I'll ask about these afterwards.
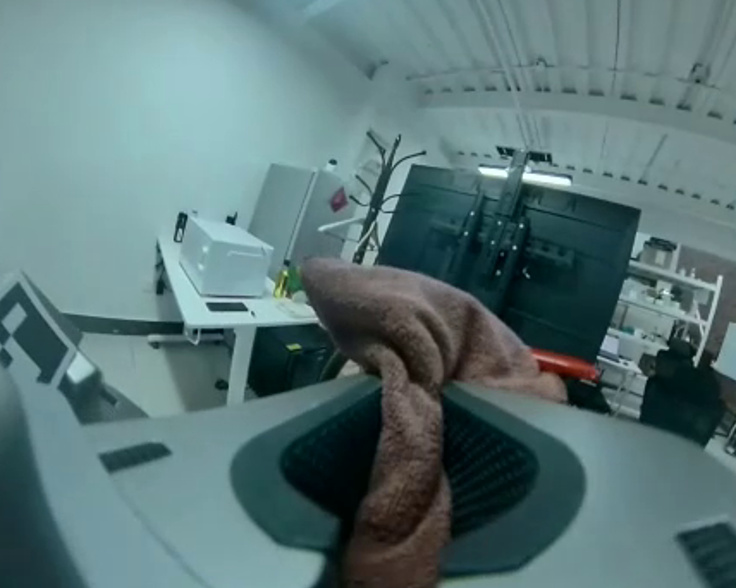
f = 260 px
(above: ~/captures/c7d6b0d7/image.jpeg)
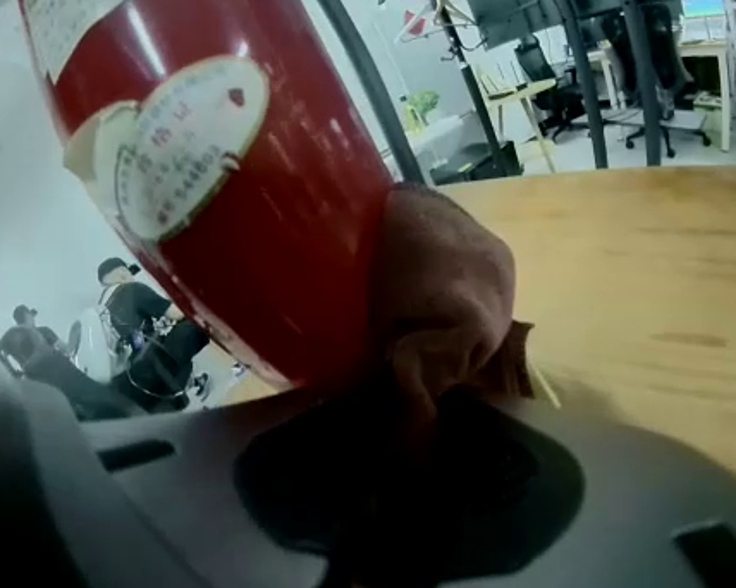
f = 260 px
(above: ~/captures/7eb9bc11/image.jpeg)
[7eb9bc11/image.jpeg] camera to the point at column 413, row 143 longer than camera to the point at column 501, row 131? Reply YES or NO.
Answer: NO
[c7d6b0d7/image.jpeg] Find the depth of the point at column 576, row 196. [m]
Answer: 0.83
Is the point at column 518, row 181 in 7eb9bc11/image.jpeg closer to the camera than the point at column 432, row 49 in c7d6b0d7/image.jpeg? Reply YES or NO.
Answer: YES
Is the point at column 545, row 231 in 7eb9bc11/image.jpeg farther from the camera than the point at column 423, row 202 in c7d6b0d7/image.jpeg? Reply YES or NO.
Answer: NO
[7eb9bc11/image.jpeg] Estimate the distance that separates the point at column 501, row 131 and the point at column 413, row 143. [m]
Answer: 0.99
